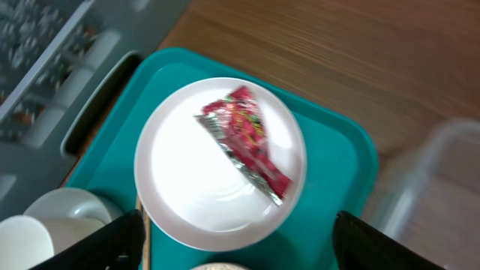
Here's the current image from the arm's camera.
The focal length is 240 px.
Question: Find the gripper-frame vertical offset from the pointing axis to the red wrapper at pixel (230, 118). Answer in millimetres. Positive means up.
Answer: -27

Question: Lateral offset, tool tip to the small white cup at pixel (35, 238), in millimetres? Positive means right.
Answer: -169

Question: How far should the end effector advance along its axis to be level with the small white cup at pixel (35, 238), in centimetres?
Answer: 7.4

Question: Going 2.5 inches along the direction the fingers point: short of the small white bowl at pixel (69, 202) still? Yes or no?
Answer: yes

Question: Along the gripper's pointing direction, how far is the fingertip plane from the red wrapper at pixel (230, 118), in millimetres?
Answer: 183

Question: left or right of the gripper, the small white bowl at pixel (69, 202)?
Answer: left

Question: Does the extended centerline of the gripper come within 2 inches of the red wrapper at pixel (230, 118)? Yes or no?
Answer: yes

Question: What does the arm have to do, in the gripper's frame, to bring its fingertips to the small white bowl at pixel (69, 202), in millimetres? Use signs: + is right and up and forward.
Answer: -177, -98, 127

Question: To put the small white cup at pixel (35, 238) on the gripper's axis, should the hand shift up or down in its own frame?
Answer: down

